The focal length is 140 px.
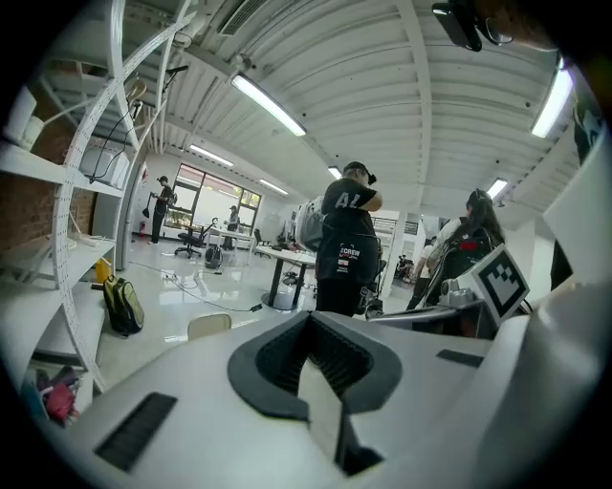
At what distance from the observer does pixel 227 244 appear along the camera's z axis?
3.963 meters

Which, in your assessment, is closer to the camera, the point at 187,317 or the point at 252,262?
the point at 187,317

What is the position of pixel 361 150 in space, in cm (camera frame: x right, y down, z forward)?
(97.2, -170.1, 224.0)

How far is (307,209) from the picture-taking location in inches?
40.72

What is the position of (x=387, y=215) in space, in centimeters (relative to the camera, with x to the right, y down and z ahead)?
(240.9, -89.5, 399.6)

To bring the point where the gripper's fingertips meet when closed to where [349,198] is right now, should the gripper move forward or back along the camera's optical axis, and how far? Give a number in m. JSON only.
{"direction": "forward", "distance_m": 0.659}

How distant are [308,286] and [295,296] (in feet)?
3.145

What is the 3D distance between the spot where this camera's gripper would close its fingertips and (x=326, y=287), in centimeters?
80.0

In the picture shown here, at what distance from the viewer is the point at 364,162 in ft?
8.390

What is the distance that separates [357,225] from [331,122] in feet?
6.632

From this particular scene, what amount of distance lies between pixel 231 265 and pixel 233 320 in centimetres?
197.5

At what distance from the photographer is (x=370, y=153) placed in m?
2.241

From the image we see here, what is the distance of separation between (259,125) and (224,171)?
2.709m

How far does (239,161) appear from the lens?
327.3 centimetres

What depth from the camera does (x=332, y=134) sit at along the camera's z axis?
6.680ft

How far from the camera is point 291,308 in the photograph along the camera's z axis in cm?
187.8

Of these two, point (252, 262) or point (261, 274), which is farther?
point (252, 262)

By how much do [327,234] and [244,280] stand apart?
6.854 ft

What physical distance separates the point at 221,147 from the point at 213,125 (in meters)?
0.535

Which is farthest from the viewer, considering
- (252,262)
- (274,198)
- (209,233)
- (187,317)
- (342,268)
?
(274,198)

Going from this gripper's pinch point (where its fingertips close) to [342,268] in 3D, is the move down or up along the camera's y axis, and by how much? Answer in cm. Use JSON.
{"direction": "down", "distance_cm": 8.2}

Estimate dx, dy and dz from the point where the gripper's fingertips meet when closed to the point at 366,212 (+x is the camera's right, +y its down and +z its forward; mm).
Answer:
(349, -251, 721)

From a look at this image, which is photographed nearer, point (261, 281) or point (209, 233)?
point (261, 281)

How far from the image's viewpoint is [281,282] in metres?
2.874

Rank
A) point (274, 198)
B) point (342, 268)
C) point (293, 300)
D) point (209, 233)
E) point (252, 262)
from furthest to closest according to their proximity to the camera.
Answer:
point (274, 198) > point (252, 262) > point (209, 233) > point (293, 300) > point (342, 268)

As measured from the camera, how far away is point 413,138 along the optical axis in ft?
5.174

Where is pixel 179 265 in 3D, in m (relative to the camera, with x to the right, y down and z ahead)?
(-2.238, 0.351, 2.032)
